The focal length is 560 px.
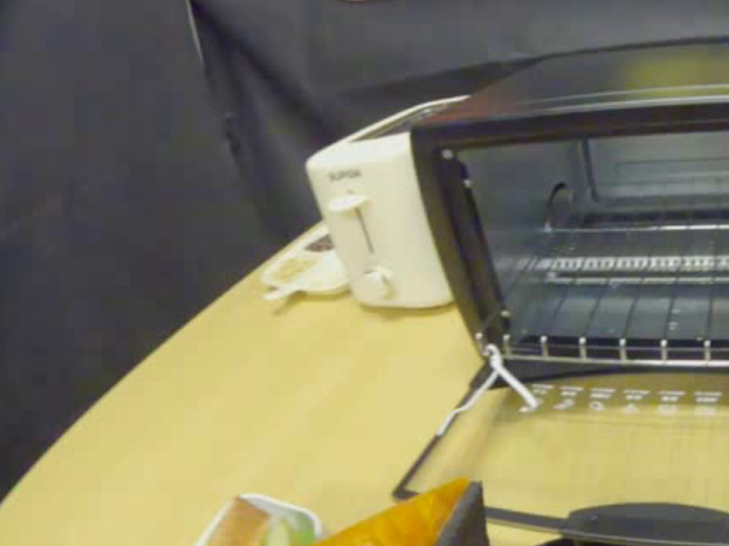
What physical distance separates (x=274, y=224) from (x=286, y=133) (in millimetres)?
180

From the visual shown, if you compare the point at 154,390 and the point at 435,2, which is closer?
the point at 154,390

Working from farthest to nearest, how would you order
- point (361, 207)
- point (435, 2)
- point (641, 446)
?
point (435, 2) > point (361, 207) > point (641, 446)

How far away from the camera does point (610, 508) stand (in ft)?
0.705

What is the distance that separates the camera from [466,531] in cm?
12.4

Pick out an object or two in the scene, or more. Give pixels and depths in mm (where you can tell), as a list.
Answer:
- wire rack (700,304)
- white toaster (376,226): 437 mm

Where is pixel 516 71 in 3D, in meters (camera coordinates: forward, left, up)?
(0.635, -0.171, 0.289)

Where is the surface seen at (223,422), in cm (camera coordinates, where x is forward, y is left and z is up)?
(41.7, 12.3, -12.9)

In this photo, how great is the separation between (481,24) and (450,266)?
0.482m

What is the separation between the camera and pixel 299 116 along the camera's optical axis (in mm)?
845

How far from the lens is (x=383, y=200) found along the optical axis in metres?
0.421

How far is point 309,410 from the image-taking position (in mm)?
394

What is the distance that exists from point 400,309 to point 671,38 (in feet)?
1.506

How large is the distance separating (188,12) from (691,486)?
38.79 inches

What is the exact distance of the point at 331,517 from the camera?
284mm

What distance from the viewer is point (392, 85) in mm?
733

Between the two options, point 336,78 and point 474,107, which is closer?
point 474,107

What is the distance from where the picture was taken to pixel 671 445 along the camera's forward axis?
0.235 metres
